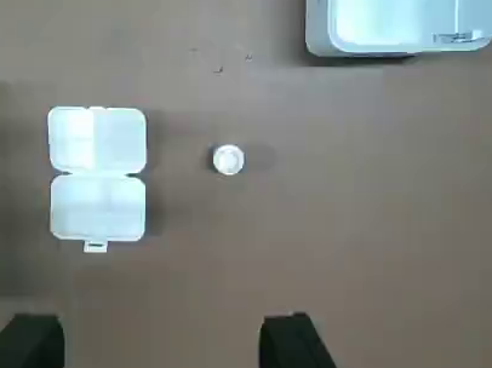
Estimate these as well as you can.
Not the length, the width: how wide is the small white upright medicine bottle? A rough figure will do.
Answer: 33 mm
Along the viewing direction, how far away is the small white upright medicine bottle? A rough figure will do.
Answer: 507 mm
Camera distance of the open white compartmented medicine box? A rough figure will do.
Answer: 541 mm
